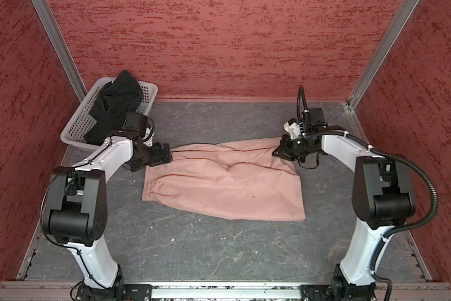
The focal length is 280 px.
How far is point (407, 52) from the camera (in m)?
0.947
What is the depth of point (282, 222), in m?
0.893
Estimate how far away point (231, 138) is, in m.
1.114
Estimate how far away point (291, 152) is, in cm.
89.2
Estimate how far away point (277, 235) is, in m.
0.872
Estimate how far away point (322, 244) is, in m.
0.864
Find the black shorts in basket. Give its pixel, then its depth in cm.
(122, 95), 112.4 cm
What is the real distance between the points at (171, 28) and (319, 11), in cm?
51.0
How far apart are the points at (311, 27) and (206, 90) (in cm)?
48.6
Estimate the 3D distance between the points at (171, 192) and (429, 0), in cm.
99.9
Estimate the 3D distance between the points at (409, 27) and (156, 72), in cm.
92.2
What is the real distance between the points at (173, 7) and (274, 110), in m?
0.585
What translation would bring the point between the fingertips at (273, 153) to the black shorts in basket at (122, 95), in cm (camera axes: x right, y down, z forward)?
-57.4, -22.1, 13.1
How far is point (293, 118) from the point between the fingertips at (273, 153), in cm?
14.2
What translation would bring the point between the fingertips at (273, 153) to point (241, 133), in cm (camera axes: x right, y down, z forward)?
-9.6, -6.7, 13.7
